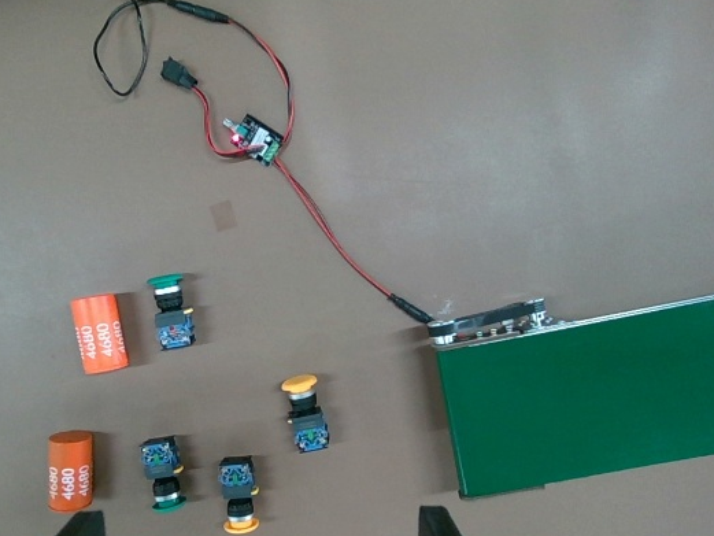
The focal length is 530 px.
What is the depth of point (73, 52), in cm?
56.6
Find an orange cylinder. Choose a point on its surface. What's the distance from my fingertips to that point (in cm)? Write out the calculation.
Where the fingertips would meet: at (265, 520), depth ≈ 16.4 cm
Orange cylinder: at (95, 313), depth ≈ 55.6 cm
Forward = object depth - fingertip depth = 55.6 - 16.4 = 39.2 cm
Right of the fingertips ≈ -20.3 cm
Down from the fingertips ≈ -6.9 cm
Total distance = √(forward² + right² + down²) = √(39.2² + (-20.3)² + (-6.9)²) = 44.7 cm
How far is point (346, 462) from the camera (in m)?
0.597
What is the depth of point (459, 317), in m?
0.573
